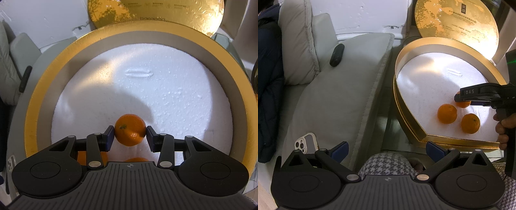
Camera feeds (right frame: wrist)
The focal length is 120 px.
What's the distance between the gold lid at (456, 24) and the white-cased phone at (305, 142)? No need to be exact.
~0.62 m
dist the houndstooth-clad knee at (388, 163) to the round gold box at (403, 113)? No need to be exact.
~0.10 m
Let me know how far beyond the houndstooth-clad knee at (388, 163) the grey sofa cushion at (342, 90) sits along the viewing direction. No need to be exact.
~0.09 m
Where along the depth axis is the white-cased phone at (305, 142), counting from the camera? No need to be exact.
~0.25 m
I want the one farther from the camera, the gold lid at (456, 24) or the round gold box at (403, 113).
the gold lid
